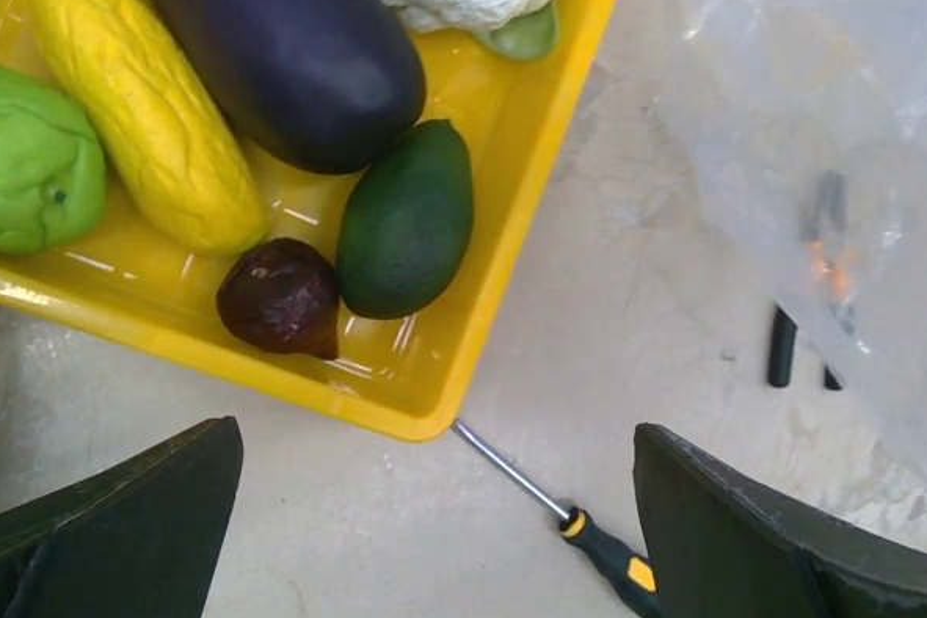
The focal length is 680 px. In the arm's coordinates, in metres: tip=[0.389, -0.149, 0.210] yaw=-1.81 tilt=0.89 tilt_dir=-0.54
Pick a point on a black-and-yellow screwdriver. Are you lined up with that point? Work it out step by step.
Black-and-yellow screwdriver: at (623, 567)
Going straight down, the gripper lands at: (331, 378)
Offset right in the image ≈ 0.171 m
Offset up in the image ≈ -0.113 m
Image right, in the arm's axes = (cos(yaw), sin(yaw)) = (cos(-1.81), sin(-1.81)) = (-0.237, -0.972)
Image up, in the arm's axes = (-sin(yaw), cos(yaw)) = (0.972, -0.237)
Move = offset right * image right + offset up * image up = 0.171 * (-0.237, -0.972) + (-0.113) * (0.972, -0.237) = (-0.150, -0.139) m
Goal = tip + move = (0.389, -0.149) + (-0.150, -0.139) = (0.239, -0.288) m
Distance to move = sqrt((-0.150)^2 + (-0.139)^2) = 0.205 m
Lined up (within 0.02 m)? 0.205 >= 0.02, so no
